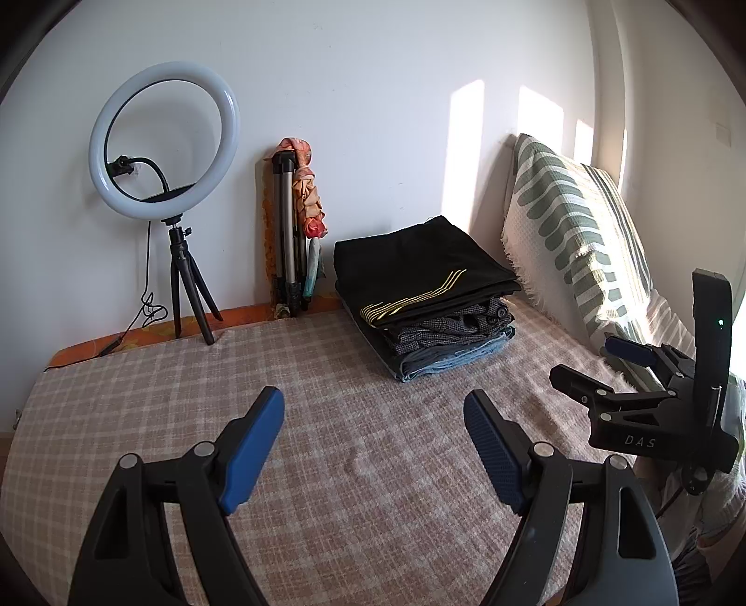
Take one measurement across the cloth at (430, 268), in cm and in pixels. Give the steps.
Real span ≈ 26.2 cm
Endpoints: (339, 292), (487, 254)
Span in pixels = sqrt((487 - 339)^2 + (292 - 254)^2) = 153 px
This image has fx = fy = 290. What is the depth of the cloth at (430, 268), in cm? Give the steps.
Distance from the camera = focal length * real span / span in pixels = 290 * 26.2 / 153 = 49.7 cm
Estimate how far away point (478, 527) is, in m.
0.22
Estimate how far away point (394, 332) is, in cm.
37.5
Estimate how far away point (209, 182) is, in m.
0.35
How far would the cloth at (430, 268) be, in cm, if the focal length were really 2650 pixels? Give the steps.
Distance from the camera = focal length * real span / span in pixels = 2650 * 26.2 / 153 = 453.8 cm
